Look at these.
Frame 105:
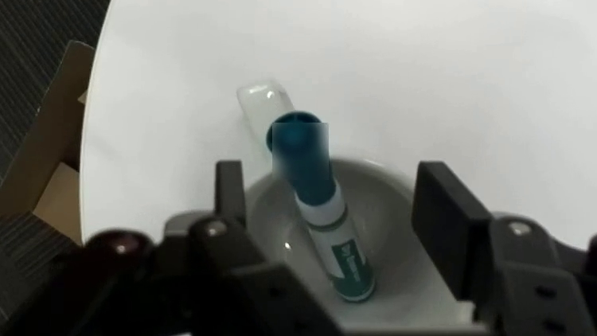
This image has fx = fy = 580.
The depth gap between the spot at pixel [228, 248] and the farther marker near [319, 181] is 79 mm.
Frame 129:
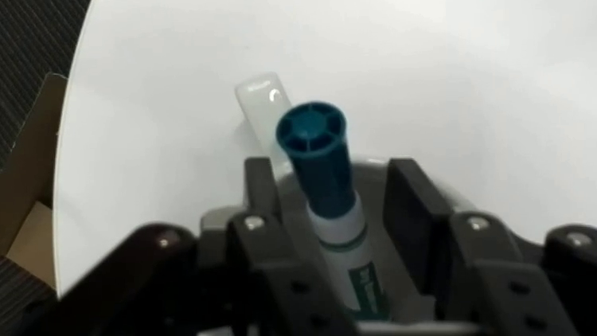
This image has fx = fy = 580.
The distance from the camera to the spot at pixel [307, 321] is 91 mm.
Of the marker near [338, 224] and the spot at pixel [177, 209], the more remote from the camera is the spot at pixel [177, 209].
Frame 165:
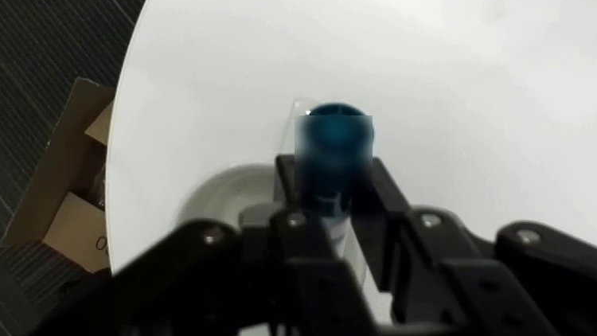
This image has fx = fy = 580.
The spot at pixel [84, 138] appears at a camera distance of 910 mm.
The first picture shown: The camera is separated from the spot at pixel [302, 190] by 200 mm.
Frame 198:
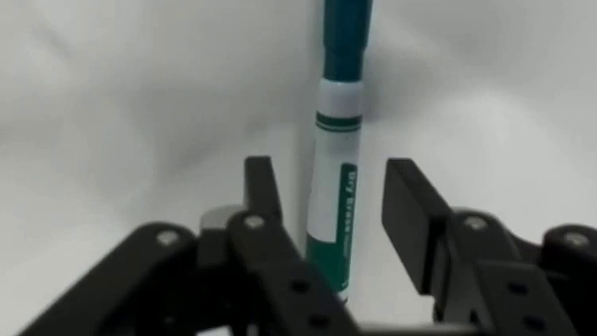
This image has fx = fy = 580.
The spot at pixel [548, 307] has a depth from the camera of 100 mm.
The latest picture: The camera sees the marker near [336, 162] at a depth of 230 mm.
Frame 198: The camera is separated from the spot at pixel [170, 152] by 248 mm.
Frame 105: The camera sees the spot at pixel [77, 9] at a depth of 988 mm.
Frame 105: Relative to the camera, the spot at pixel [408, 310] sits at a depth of 269 mm.
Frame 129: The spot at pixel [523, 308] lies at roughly 99 mm from the camera.
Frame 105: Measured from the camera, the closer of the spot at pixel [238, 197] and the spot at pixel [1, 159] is the spot at pixel [238, 197].
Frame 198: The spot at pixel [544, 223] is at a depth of 256 mm.
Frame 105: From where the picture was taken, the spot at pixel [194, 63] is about 295 mm away.
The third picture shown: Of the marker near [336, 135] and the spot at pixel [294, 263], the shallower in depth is the spot at pixel [294, 263].
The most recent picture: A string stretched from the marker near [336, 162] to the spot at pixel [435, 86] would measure 50 mm.
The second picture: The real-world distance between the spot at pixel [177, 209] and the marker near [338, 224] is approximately 112 mm.
